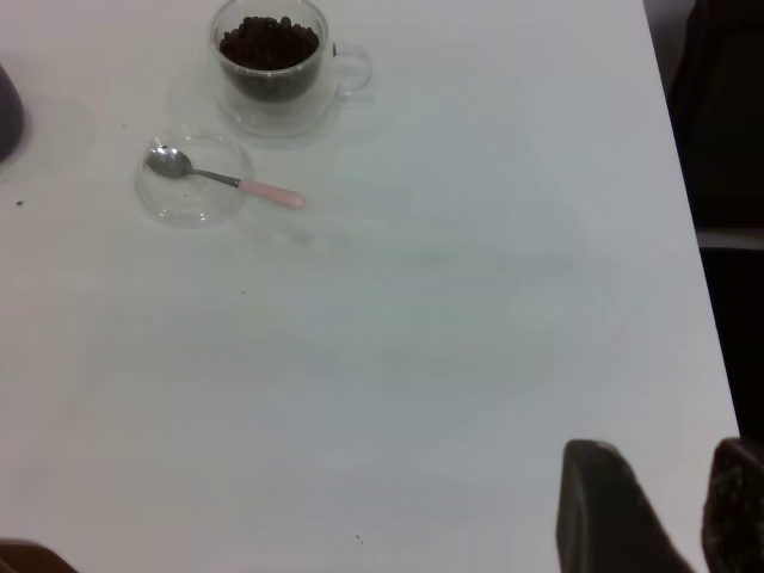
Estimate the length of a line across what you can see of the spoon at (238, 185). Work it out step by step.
Actual span ≈ 12.6 cm
Endpoints: (148, 155), (303, 207)
Span in the image = sqrt((303 - 148)^2 + (207 - 155)^2) = 163 px
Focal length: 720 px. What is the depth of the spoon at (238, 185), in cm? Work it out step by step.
Distance = focal length * actual span / span in the image = 720 * 12.6 / 163 = 55.7 cm
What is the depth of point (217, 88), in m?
0.600
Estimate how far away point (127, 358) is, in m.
0.486
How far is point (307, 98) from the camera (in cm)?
57.4
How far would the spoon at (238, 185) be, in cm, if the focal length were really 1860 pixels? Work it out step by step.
Distance = focal length * actual span / span in the image = 1860 * 12.6 / 163 = 143.8 cm
